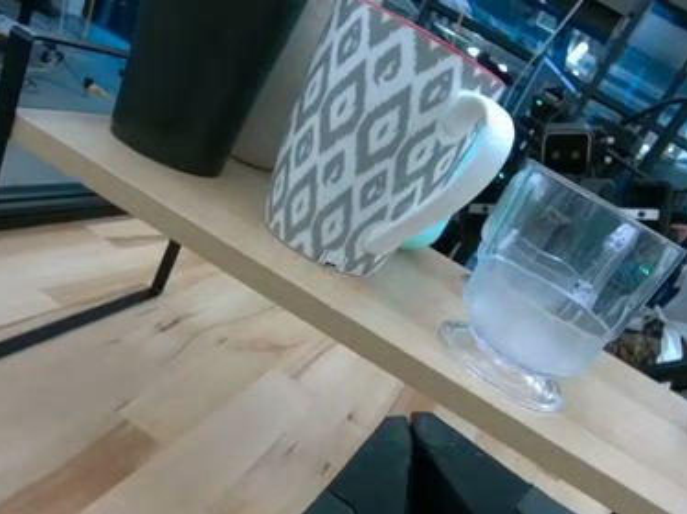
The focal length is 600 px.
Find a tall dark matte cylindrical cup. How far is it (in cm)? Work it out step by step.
Pixel: (208, 43)
Opposite edges: (136, 34), (256, 93)
Apparent size = √((256 - 136)² + (93 - 34)²) = 134 px
True size ≈ 5.9 cm
Distance from the camera = focal length × true size / apparent size = 600 × 5.9 / 134 = 26.4 cm
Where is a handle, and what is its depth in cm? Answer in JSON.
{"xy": [474, 109], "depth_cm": 23.0}
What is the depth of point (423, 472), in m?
0.086
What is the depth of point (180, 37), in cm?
26.5
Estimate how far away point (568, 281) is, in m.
0.225
